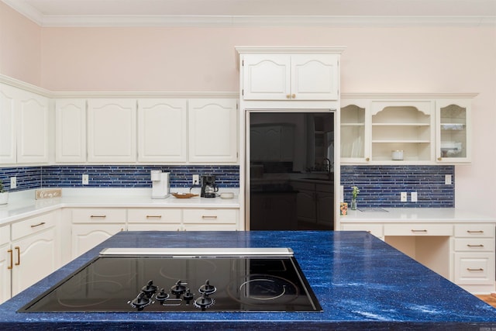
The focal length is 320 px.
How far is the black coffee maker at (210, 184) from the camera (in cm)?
349.8
